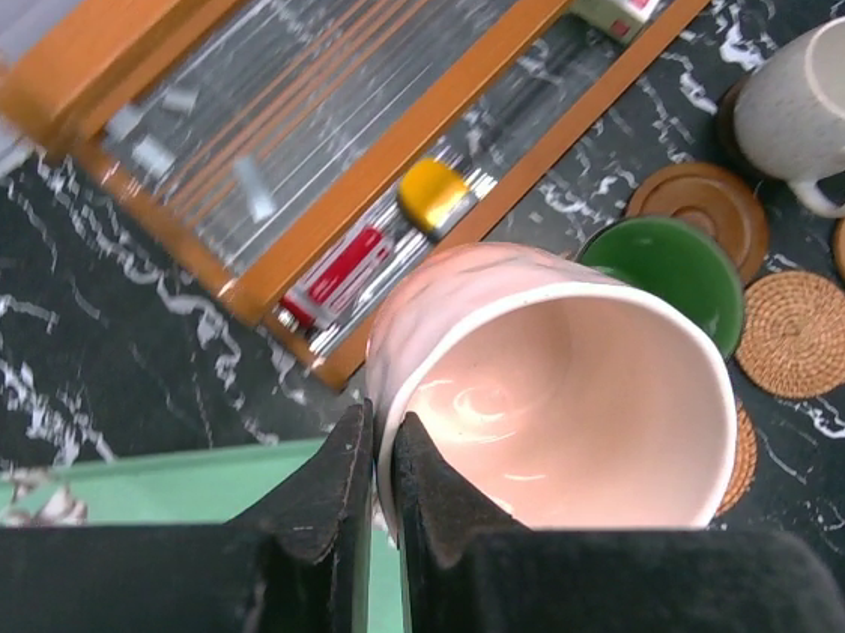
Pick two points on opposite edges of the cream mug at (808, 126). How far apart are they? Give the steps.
True size ≈ 11.5 cm
Endpoints: (808, 32), (808, 208)
Size in the image = 208 - 32 = 176 px
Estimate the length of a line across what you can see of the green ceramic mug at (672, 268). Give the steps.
True size ≈ 8.8 cm
Endpoints: (608, 227), (743, 314)
Size in the image = √((743 - 608)² + (314 - 227)²) = 161 px
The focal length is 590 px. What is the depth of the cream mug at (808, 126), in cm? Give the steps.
Distance from the camera = focal length · true size / size in the image = 590 · 11.5 / 176 = 38.6 cm
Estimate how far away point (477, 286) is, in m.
0.146
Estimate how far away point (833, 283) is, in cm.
45.1
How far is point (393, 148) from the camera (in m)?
0.293
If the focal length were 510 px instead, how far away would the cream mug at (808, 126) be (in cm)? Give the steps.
Distance from the camera = focal length · true size / size in the image = 510 · 11.5 / 176 = 33.3 cm
